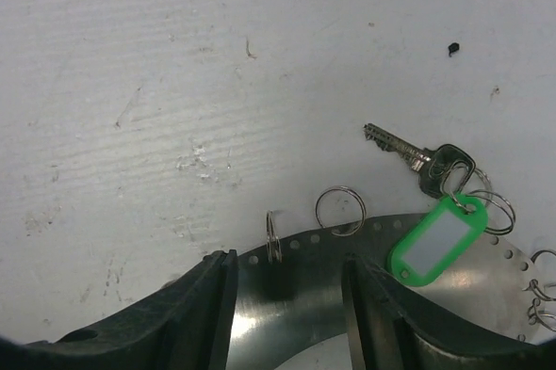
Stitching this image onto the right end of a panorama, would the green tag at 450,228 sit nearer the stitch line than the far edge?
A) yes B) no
B
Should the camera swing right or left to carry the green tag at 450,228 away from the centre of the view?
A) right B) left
B
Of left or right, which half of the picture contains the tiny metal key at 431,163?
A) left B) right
B
